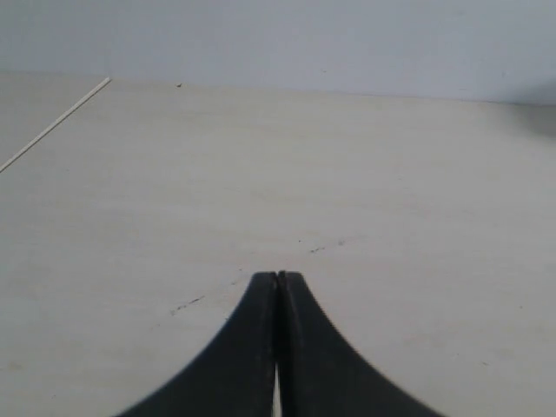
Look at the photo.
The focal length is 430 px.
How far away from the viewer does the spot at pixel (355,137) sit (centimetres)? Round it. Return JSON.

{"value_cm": 55}

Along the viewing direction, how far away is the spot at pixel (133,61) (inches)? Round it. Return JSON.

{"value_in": 27}

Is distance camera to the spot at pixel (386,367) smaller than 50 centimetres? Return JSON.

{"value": true}

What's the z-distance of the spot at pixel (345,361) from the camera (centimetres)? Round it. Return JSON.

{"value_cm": 7}

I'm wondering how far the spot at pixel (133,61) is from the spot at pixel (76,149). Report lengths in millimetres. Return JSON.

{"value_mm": 219}

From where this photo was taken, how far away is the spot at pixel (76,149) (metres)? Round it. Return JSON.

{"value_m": 0.53}

